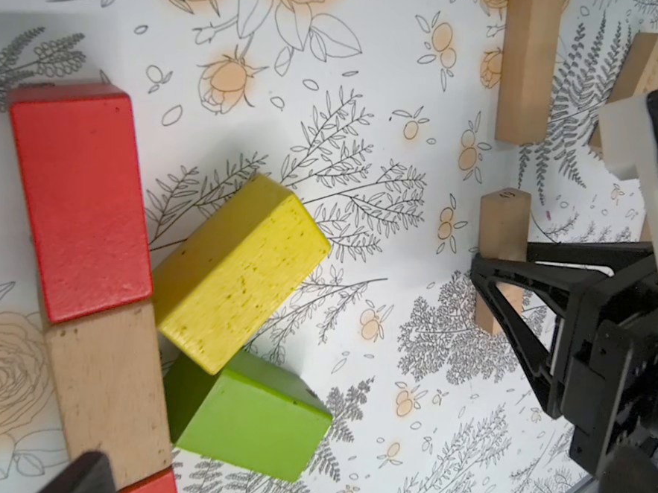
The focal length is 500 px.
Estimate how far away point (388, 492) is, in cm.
28.8
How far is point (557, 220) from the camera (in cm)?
31.8
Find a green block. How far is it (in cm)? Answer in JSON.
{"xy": [246, 416], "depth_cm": 18.2}
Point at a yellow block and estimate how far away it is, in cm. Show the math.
Pixel: (226, 279)
Edges: (195, 231), (275, 311)
Apparent size = √((275 - 195)² + (311 - 231)²) = 113 px
Real size ≈ 3.9 cm
Depth = focal length · real size / apparent size = 500 · 3.9 / 113 = 17.3 cm
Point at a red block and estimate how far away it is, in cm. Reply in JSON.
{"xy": [77, 152], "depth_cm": 13.2}
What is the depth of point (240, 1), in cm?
17.5
